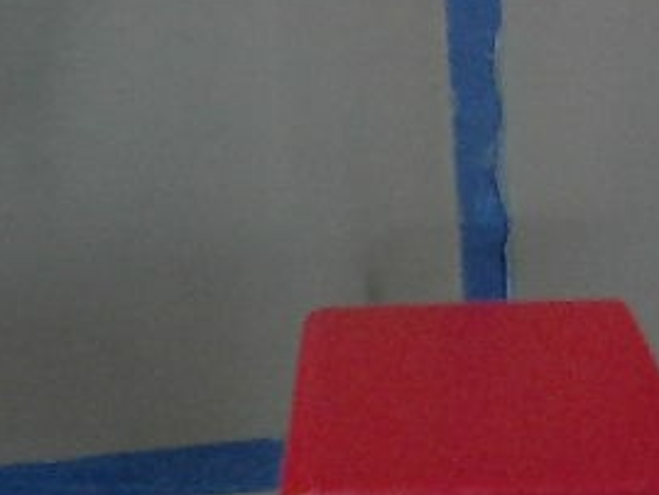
Q1. What distance is pixel (67,109) from the camera at? Measure in mm. Answer in a sentence.
A1. The camera is separated from pixel (67,109) by 197 millimetres.

Q2. Compute the norm of the vector from pixel (133,18) to pixel (57,464). Measure in mm. Answer in a sentence.
A2. The estimated distance from pixel (57,464) to pixel (133,18) is 80 millimetres.

Q3. Straight-line distance, pixel (67,109) to pixel (270,486)? Measure in mm. Answer in a sentence.
A3. Taking depth into account, pixel (67,109) and pixel (270,486) are 76 millimetres apart.

Q4. What's the distance from my viewpoint to pixel (486,354)? Measure in mm. Answer in a sentence.
A4. Pixel (486,354) is at a depth of 155 millimetres.

Q5. the depth at pixel (57,464)? Measure in mm. Answer in a sentence.
A5. Judging by eye, pixel (57,464) is 208 millimetres from the camera.

